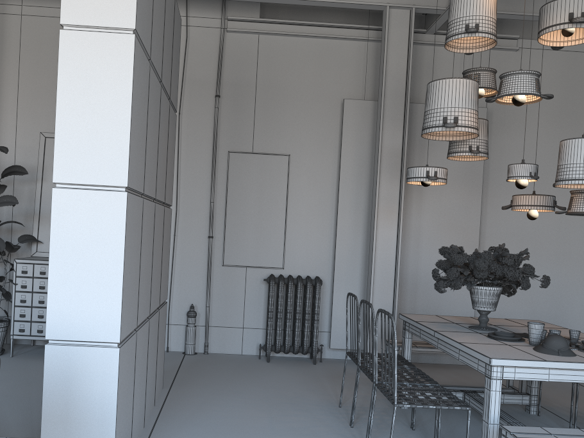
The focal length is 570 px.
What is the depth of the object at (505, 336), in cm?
384.1
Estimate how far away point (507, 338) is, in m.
3.83
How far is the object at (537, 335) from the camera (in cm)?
365.9
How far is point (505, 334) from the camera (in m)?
3.85
